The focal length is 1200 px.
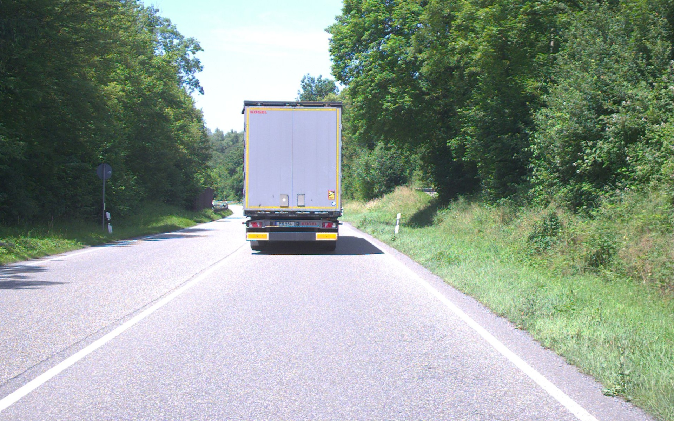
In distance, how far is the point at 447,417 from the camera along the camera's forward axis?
8443 mm

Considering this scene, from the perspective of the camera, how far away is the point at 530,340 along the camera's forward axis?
13.3 m

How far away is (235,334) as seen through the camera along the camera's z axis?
531 inches

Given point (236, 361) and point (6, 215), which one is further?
point (6, 215)

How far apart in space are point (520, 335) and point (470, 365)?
111 inches

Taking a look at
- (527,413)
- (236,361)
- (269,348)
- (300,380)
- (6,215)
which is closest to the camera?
(527,413)

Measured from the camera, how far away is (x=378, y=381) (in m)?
10.1

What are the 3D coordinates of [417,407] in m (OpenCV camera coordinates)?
(0.61, 1.46, 8.81)

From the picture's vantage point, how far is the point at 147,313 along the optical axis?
15643 mm

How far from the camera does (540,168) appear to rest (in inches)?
1443

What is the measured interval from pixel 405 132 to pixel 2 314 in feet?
147

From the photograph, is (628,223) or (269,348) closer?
(269,348)

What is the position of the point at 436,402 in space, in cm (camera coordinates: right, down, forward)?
(77, 148, 911)

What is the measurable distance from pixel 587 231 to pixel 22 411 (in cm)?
2077

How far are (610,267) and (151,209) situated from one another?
51041 mm

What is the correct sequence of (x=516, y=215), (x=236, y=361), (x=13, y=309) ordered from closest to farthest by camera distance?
(x=236, y=361), (x=13, y=309), (x=516, y=215)

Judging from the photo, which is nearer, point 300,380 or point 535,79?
point 300,380

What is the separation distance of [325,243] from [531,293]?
1467 centimetres

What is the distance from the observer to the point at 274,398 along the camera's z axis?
9237mm

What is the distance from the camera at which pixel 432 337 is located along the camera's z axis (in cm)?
1345

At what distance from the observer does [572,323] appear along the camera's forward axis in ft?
44.8

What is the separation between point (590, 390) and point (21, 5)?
39.7 meters

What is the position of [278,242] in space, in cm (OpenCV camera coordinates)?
(-144, 94, 3075)
